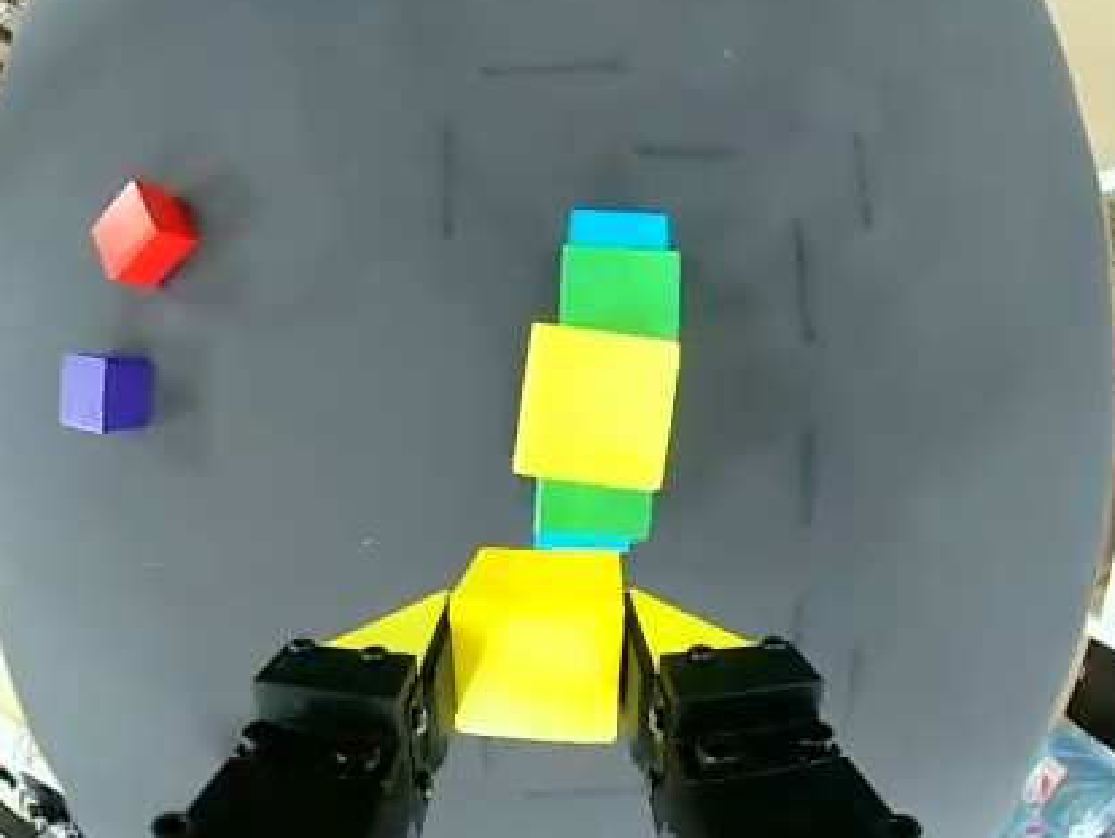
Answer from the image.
Pushing the purple cube at <106, 386> to the yellow cube at <599, 386> moves it, in depth from the camera, closer
As the camera sees it, getting the green cube at <615, 289> to the yellow cube at <599, 386> takes a move of 0.6 centimeters to the left, 2.4 centimeters down and 2.9 centimeters back.
From the red cube at <144, 235>, the spot where the yellow cube at <599, 386> is lies, in the camera's frame, 16.4 centimeters to the right, 5.8 centimeters down and 5.7 centimeters back.
In the photo, the green cube at <615, 289> appears, relative to the purple cube at <106, 386>, more to the right.
